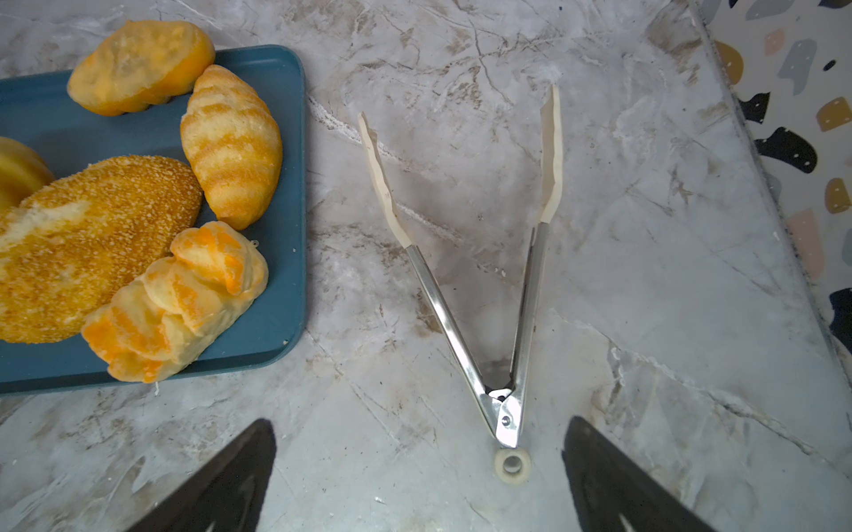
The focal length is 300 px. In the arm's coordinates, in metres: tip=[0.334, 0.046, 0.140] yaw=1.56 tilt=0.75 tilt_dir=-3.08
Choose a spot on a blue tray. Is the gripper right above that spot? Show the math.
Blue tray: pixel (75, 137)
Where the gripper would land: (428, 388)
Error right in the image ≈ -0.319 m
Error up in the image ≈ 0.205 m
Image right, in the arm's axes = (cos(yaw), sin(yaw)) = (cos(1.56), sin(1.56)) = (0.011, 1.000)
Image up, in the arm's axes = (-sin(yaw), cos(yaw)) = (-1.000, 0.011)
Move = error right * image right + error up * image up = -0.319 * (0.011, 1.000) + 0.205 * (-1.000, 0.011) = (-0.209, -0.317) m
Goal = tip + move = (0.334, 0.046) + (-0.209, -0.317) = (0.125, -0.271) m
Distance to move = sqrt((-0.209)^2 + (-0.317)^2) = 0.380 m
Lined up (within 0.02 m)? 0.380 >= 0.02, so no
